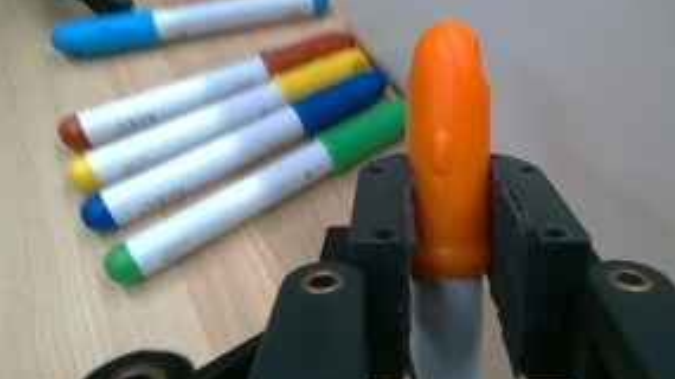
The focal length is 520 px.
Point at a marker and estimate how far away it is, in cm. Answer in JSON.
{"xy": [368, 131], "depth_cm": 22.0}
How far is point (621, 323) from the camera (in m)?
0.061
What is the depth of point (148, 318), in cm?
17.8
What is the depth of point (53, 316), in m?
0.177
